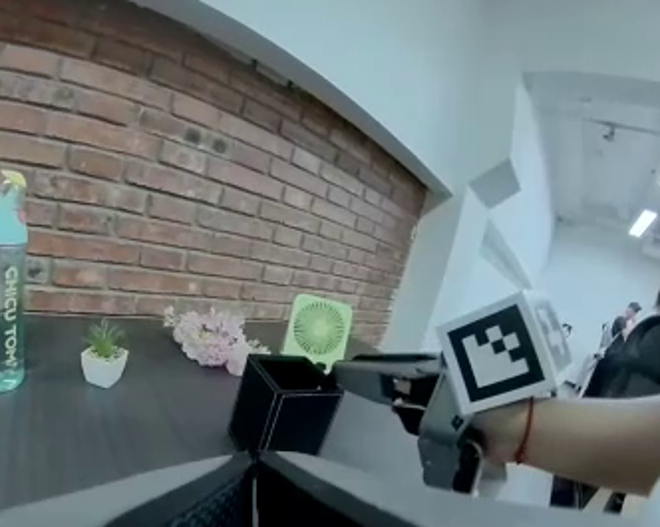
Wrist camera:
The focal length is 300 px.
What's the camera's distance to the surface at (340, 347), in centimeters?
Approximately 65.0 cm.
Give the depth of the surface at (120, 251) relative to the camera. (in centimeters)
Approximately 55.5 cm.
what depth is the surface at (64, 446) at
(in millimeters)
Approximately 200 mm.
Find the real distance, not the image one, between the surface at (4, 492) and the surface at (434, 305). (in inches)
Approximately 58.7 in.
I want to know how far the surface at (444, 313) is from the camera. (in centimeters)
Approximately 150.8 cm.
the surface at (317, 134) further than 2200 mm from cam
No.
